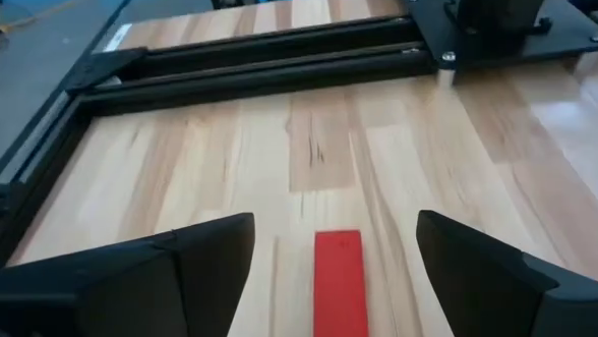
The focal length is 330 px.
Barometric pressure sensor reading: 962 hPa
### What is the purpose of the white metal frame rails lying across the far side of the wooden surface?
The rails are black, not white.

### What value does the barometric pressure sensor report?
The barometric pressure sensor reports 962 hPa.

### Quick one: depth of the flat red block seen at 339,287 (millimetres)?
157

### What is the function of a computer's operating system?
An operating system manages a computer's hardware and provides services to its programs.

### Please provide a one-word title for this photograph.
Workbench

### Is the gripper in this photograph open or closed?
The gripper is open.

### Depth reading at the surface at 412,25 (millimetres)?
286

